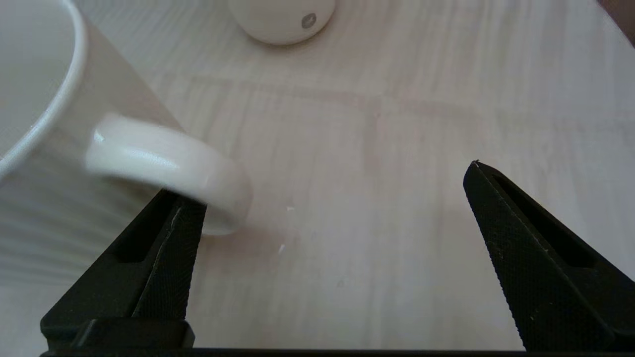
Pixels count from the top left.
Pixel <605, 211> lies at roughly 14.4cm from the camera.
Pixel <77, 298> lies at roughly 6.5cm from the camera.
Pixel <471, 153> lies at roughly 16.3cm from the camera.
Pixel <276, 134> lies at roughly 17.8cm from the camera.
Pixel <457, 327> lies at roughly 13.1cm from the camera.
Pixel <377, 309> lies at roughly 13.7cm from the camera.
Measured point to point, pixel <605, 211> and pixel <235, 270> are 17.2cm apart.
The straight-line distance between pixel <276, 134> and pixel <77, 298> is 12.6cm.
